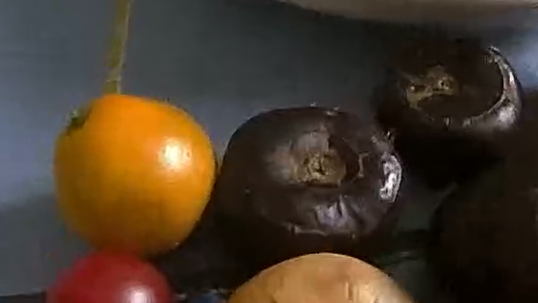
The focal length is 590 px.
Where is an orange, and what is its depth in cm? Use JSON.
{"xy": [133, 160], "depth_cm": 11.6}
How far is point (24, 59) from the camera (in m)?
0.188
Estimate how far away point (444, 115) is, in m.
0.143
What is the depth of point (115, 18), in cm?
20.1
